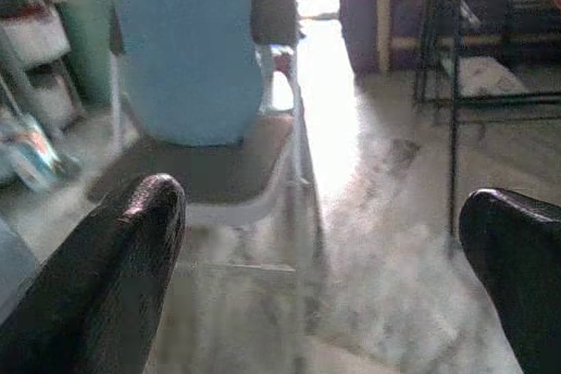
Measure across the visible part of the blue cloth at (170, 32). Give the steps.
Actual size ~ 25.3 cm
Endpoints: (123, 36), (249, 26)
Size in the image = sqrt((249 - 123)**2 + (36 - 26)**2) = 126 px
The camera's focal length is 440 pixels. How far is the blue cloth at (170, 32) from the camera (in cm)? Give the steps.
Distance from the camera = focal length * actual size / size in the image = 440 * 25.3 / 126 = 88.3 cm
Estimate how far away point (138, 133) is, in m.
0.98
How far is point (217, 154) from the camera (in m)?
0.88
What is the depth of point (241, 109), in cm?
88.3
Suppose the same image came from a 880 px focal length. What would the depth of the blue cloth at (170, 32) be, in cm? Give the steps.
Distance from the camera = focal length * actual size / size in the image = 880 * 25.3 / 126 = 176.7 cm
